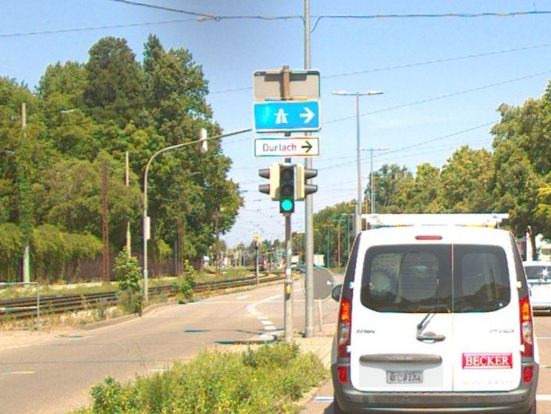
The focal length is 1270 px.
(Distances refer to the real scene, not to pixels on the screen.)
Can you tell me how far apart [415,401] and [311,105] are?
13349mm

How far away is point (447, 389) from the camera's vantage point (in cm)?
1001

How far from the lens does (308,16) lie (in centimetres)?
2541

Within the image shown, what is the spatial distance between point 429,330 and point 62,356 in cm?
1357

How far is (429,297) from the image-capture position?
32.2 feet

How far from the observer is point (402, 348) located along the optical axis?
10.1 m

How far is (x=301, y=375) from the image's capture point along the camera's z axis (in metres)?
15.5

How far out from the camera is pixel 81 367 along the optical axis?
19.7 meters

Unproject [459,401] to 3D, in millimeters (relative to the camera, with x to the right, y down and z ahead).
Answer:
(1451, 1464, 9944)

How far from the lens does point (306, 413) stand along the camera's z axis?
1267 cm

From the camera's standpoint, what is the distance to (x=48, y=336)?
94.3 ft

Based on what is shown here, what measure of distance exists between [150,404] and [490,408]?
10.3ft

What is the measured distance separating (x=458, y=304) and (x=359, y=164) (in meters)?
47.2

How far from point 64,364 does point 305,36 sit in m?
8.39

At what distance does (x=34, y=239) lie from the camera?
258ft

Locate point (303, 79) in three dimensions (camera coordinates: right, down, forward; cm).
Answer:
(51, -219, 2315)

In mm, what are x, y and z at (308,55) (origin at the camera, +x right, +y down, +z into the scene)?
(667, -2847, 25342)

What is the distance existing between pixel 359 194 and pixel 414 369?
47.0 m
